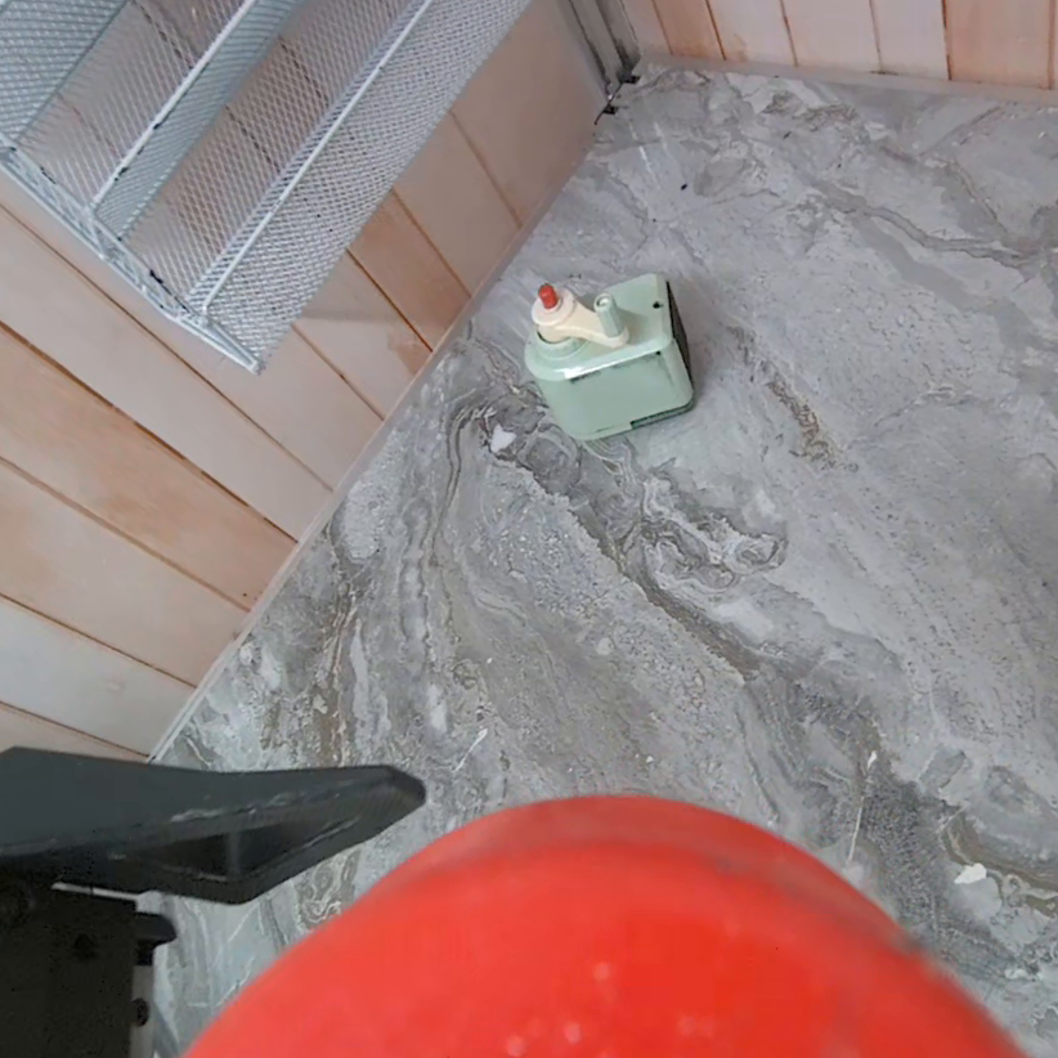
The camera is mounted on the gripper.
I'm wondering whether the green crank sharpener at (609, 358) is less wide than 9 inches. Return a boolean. True
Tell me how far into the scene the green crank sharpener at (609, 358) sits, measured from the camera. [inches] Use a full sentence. Measured from the camera, the green crank sharpener at (609, 358) is 18.8 inches away.
